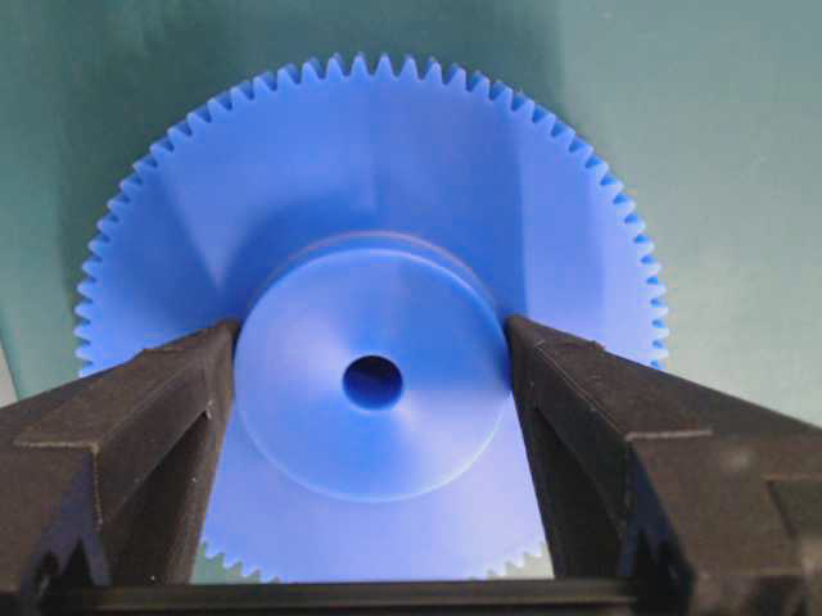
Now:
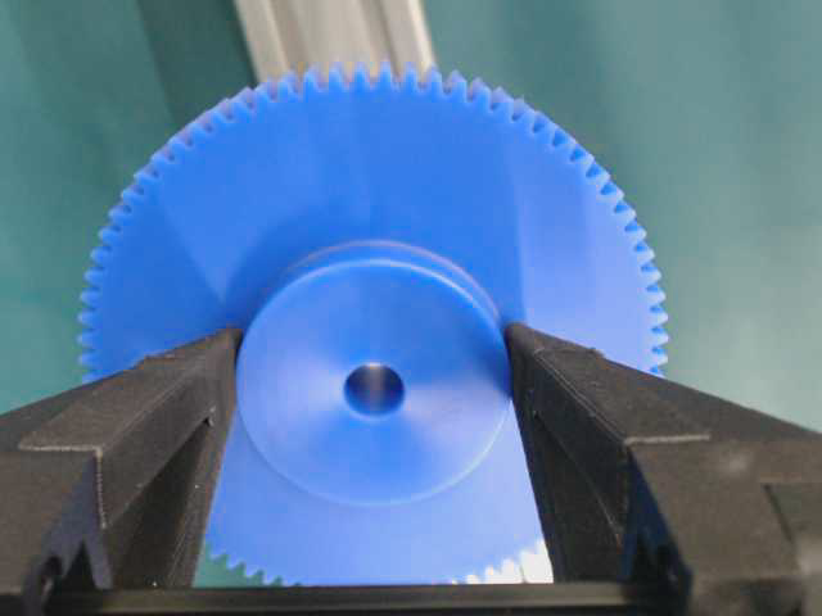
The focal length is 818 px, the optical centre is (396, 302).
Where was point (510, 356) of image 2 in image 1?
moved
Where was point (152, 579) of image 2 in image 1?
on the gripper
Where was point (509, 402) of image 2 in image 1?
moved
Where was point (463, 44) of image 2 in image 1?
out of view
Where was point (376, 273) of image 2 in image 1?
moved
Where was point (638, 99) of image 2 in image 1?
out of view
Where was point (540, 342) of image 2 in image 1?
moved
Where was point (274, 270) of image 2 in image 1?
moved
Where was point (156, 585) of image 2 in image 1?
on the gripper
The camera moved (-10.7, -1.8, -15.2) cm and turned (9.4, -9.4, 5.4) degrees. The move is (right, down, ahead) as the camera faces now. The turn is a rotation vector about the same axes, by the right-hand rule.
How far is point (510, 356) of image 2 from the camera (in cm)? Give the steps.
Same point in image 1: it moved, so can't triangulate
Depth ≈ 15.4 cm
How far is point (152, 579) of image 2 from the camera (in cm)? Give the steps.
Same point in image 1: it moves with the camera, so can't triangulate
Depth ≈ 12.3 cm
